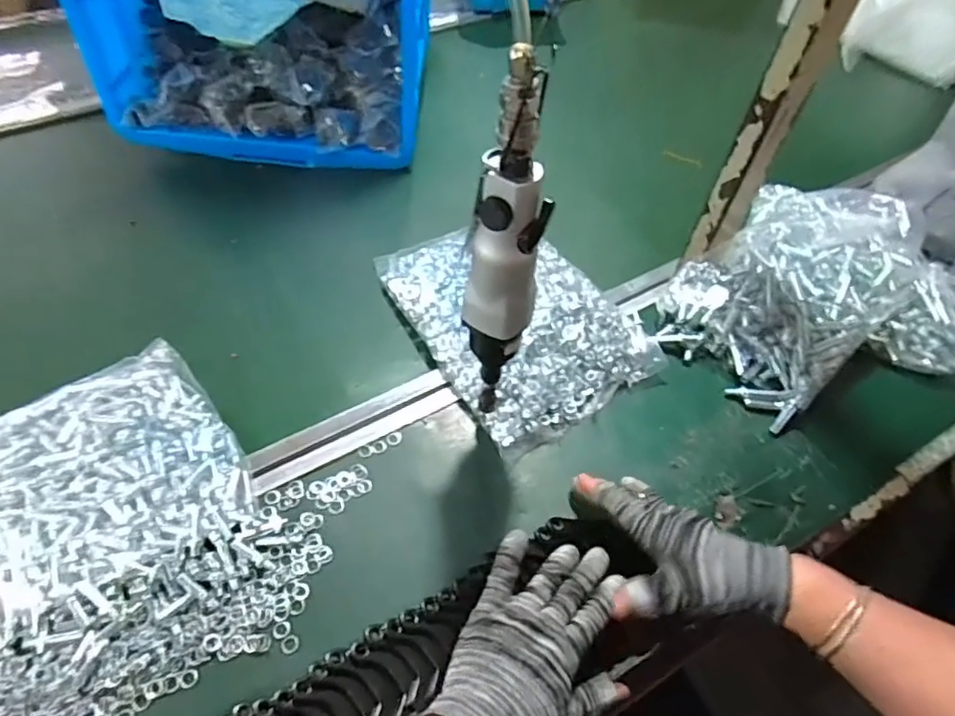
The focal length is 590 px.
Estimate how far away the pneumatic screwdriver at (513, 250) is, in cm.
40.1
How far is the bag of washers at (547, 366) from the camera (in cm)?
61.2
